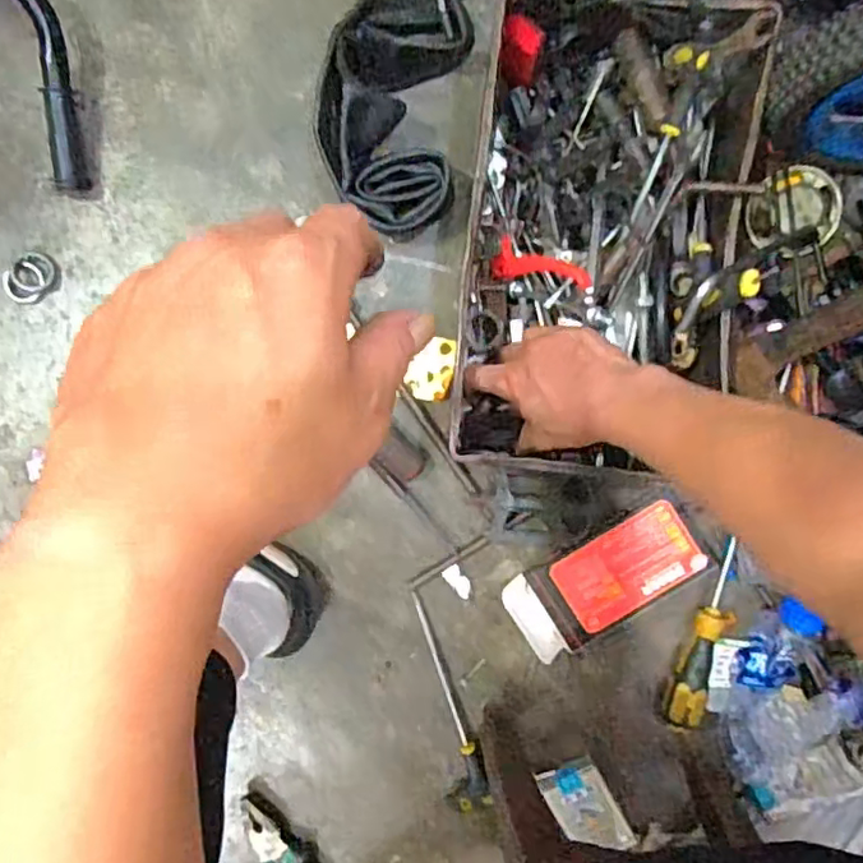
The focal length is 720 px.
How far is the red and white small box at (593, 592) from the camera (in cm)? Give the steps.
Opposite edges: (518, 630), (688, 528)
Physical size ≈ 17.9 cm
Size in the image = sqrt((688 - 518)^2 + (630 - 528)^2) = 198 px
Depth = focal length * physical size / size in the image = 720 * 17.9 / 198 = 65.1 cm
